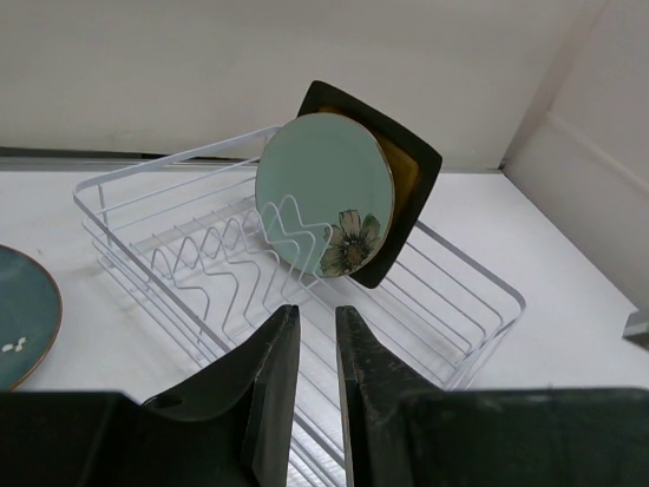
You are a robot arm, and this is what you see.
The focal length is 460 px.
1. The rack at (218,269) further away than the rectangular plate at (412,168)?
yes
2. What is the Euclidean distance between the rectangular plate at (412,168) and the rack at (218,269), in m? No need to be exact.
0.26 meters
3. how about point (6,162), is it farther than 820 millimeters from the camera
no
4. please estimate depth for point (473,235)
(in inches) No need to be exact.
31 inches
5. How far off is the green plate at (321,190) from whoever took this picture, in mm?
552 millimeters
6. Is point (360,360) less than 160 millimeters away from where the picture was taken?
yes
